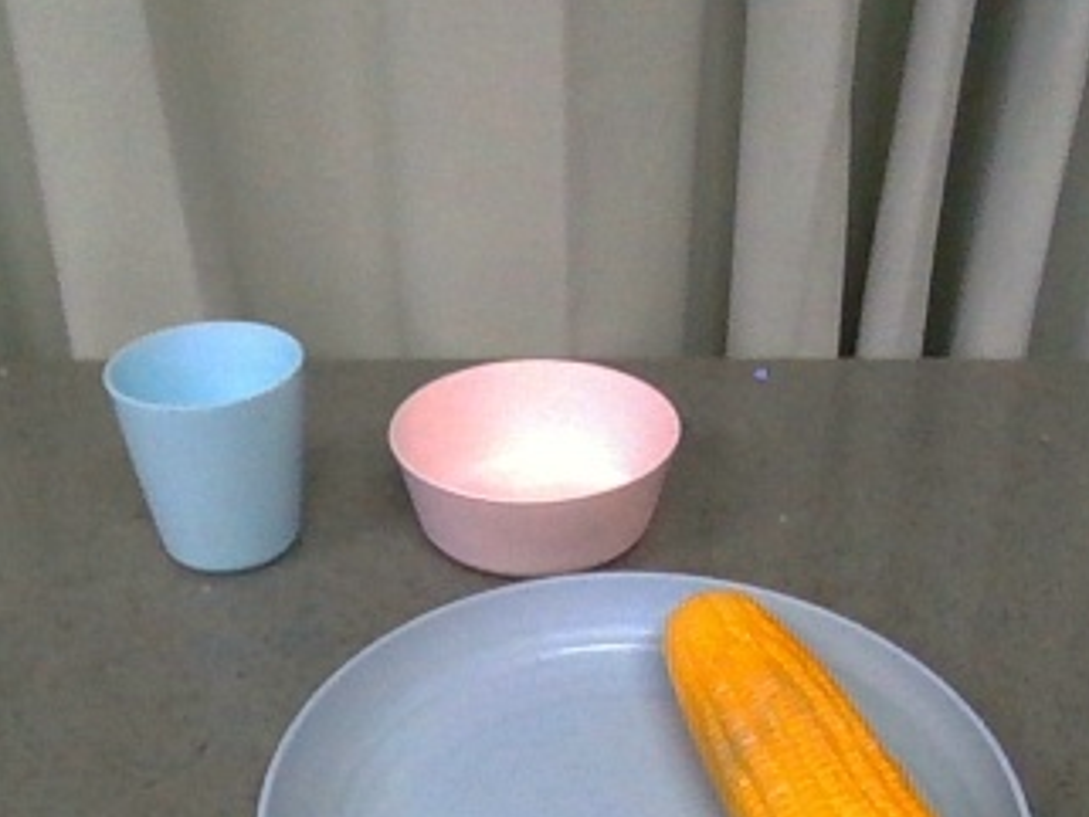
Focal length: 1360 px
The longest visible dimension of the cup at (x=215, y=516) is 10.3 centimetres.
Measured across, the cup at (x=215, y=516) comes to 6.5 centimetres.
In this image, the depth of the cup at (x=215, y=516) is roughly 52.9 centimetres.
